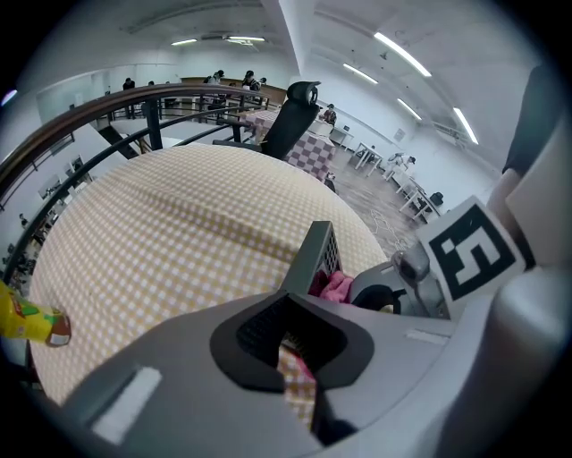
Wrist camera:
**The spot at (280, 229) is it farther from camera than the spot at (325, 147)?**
no

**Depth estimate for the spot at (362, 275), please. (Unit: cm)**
approximately 14.8 cm

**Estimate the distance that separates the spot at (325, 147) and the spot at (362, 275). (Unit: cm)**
approximately 134.5 cm

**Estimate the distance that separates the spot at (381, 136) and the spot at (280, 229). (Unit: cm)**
approximately 727.6 cm

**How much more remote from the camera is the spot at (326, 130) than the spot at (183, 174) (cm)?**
approximately 105.0 cm

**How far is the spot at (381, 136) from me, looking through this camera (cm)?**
approximately 464.6 cm

